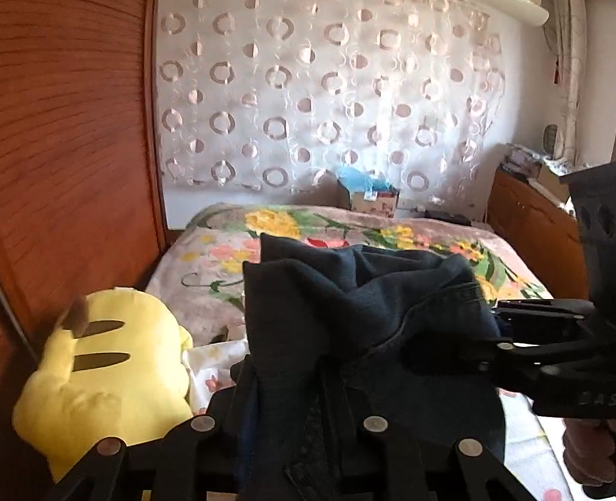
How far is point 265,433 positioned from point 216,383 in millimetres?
477

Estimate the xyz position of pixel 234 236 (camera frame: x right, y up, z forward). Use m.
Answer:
(-0.253, 0.050, 1.061)

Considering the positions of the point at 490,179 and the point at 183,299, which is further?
the point at 490,179

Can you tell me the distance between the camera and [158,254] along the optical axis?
1.011m

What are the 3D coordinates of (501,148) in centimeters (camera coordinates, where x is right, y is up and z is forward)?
(140.8, 77.9, 189.6)

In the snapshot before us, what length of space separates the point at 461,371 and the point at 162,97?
208.5cm

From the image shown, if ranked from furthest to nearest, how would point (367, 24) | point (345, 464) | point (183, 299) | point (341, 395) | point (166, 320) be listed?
point (367, 24), point (183, 299), point (166, 320), point (341, 395), point (345, 464)

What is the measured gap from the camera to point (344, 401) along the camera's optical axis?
0.269 ft

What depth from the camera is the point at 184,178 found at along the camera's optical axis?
1914mm

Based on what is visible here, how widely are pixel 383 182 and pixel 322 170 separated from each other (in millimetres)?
401

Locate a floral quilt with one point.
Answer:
(400, 242)

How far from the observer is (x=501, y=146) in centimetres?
189.0

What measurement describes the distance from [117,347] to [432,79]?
6.867ft

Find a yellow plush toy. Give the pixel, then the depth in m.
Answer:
(110,370), 0.350 m

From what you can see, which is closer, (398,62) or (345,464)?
(345,464)

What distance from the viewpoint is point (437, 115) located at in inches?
70.31

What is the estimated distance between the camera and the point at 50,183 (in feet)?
1.396

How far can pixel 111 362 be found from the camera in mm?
362

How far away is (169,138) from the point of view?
5.854 ft
